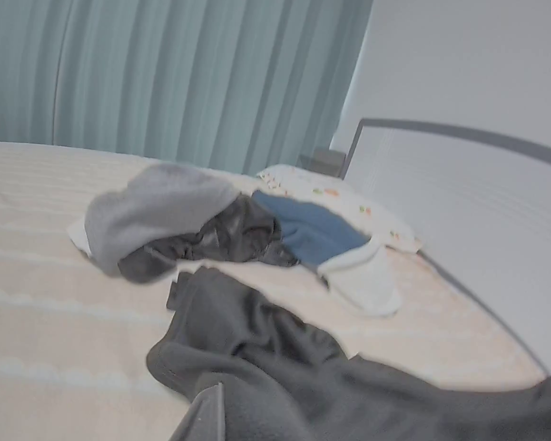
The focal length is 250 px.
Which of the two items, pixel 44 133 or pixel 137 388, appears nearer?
pixel 137 388

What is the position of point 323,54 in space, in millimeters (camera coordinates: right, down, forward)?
(324, -1012, 1414)

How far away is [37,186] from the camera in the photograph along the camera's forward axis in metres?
0.40

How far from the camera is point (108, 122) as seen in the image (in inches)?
47.03

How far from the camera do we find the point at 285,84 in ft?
4.68

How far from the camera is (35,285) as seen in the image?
0.575ft

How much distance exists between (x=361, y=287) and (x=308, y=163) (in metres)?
1.33

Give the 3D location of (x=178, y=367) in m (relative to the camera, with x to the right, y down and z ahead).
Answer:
(-0.065, 0.101, 0.141)

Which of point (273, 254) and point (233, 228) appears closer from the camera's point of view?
point (233, 228)

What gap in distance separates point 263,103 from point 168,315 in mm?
1450

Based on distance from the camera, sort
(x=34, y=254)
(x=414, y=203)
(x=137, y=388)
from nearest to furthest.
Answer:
(x=137, y=388), (x=34, y=254), (x=414, y=203)

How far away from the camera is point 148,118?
4.133ft

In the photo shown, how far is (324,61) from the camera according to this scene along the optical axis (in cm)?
143.0

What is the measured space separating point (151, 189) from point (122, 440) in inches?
10.06

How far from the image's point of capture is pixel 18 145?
75.1cm

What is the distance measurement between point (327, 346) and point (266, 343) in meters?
0.07

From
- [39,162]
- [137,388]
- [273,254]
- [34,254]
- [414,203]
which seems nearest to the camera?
[137,388]

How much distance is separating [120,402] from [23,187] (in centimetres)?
55.6

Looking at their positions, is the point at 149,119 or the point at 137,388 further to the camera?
the point at 149,119

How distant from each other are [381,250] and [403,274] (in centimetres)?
29.6

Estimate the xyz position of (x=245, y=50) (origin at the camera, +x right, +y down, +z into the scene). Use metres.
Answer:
(-0.131, -0.964, 1.279)

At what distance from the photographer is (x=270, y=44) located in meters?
1.30

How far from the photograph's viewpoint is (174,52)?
1178 millimetres
